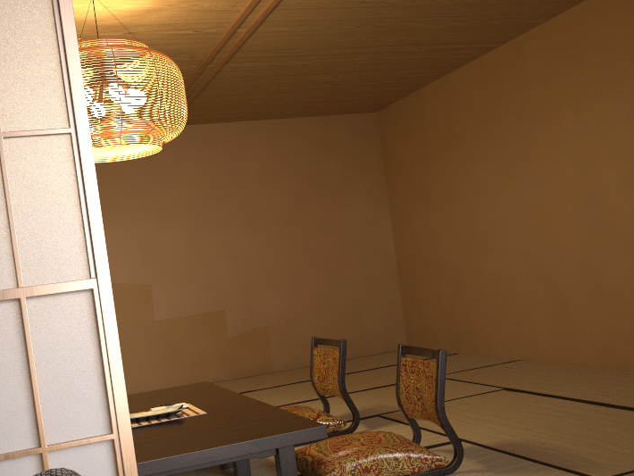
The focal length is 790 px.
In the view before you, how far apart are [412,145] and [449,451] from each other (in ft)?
14.5

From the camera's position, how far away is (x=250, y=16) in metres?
4.78

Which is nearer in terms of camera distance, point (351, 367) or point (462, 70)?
point (462, 70)

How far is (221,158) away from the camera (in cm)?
777

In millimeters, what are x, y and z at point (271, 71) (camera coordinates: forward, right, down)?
(6134, -355, -1264)

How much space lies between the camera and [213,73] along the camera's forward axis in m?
5.85

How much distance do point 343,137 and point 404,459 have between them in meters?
5.30

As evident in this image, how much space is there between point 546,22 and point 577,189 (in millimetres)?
1220

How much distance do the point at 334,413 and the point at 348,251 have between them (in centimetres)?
319

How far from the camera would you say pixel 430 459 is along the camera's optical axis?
338 cm

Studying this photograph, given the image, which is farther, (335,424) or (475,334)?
(475,334)

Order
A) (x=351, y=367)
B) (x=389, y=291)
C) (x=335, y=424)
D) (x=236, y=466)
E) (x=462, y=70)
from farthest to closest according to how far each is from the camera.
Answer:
(x=389, y=291) → (x=351, y=367) → (x=462, y=70) → (x=335, y=424) → (x=236, y=466)

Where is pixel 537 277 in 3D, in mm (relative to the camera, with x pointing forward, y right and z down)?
(6248, 1706, 309)

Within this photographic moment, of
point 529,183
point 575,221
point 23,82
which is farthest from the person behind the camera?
point 529,183

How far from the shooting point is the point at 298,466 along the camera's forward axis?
3574 mm

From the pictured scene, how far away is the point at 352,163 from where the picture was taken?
8.28 metres

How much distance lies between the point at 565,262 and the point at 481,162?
126 cm

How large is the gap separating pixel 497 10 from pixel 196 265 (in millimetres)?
3648

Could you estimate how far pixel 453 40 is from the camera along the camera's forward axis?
19.8 feet

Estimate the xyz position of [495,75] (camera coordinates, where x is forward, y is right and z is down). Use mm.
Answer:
(6498, 1413, -1287)

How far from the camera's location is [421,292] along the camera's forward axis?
26.0 ft

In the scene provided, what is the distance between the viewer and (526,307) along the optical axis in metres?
6.41

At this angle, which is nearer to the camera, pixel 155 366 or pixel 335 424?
pixel 335 424
